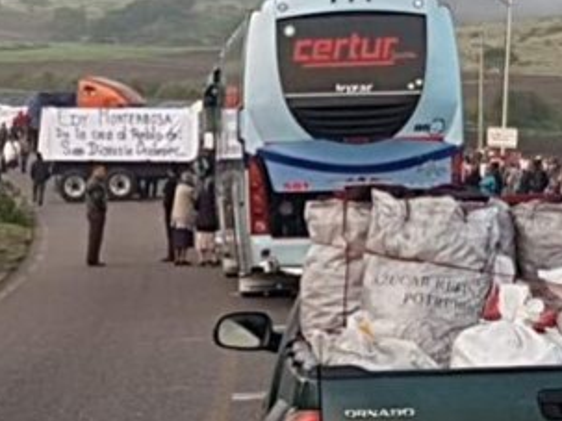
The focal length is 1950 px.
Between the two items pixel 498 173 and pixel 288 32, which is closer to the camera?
pixel 288 32

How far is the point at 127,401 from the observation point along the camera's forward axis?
14.8 meters

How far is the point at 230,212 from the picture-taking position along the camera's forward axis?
26447 millimetres

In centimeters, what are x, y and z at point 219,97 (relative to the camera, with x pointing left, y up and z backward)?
(91, 168, -2904)

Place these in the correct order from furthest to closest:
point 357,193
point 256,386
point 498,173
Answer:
point 498,173 > point 256,386 > point 357,193

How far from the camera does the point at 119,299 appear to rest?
2540 centimetres

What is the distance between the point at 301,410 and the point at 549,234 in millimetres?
2115

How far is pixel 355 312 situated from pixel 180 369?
10061 millimetres

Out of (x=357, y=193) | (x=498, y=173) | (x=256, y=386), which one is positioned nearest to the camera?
(x=357, y=193)

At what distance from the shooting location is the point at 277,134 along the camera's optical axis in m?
23.6

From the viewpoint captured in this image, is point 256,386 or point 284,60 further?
point 284,60

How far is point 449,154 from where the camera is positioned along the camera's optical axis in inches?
936

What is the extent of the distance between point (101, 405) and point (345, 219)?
25.8 ft

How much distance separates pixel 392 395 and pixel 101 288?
2215 centimetres

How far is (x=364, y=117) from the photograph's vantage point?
23.6 m

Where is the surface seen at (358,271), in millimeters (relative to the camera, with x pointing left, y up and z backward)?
(-280, -220, -7045)

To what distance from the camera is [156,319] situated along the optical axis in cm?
2219

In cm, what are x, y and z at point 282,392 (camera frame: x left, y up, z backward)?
(-1, -57, -616)

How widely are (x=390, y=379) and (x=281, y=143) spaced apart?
59.8ft

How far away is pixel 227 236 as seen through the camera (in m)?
27.7

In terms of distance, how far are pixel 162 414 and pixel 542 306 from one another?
768 centimetres

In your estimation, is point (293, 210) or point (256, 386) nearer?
point (256, 386)

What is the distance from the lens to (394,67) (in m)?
23.5
